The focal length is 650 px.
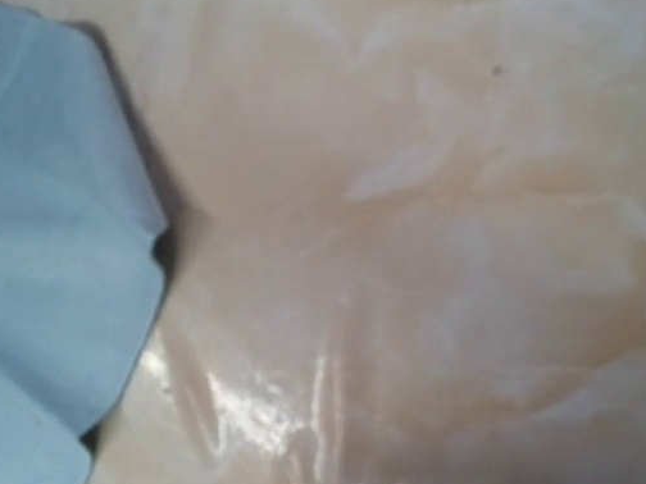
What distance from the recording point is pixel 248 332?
0.405 ft

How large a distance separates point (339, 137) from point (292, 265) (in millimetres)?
25

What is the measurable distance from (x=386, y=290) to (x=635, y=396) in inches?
1.82

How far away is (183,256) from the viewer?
0.13 metres

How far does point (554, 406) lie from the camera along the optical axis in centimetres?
10.4

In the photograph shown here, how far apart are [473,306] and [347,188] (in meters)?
0.03

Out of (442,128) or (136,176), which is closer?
(442,128)

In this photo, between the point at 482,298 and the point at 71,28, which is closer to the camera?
the point at 482,298

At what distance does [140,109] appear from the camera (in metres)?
0.13

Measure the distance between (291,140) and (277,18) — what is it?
0.03 metres

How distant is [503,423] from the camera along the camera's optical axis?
107 millimetres

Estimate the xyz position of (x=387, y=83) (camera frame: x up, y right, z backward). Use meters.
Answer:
(0.028, 0.012, -0.116)

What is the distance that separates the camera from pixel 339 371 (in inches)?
4.62

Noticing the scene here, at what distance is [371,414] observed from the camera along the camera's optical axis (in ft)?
0.38

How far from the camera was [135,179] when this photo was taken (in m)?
0.13

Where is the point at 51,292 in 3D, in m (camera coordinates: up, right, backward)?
(-0.011, -0.061, -0.140)

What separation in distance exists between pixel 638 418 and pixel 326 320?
2.24 inches

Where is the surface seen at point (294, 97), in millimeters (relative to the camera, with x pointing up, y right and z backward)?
(27, -5, -122)

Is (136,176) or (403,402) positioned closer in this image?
(403,402)

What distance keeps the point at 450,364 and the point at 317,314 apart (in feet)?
0.09

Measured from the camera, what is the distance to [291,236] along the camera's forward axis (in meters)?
0.12
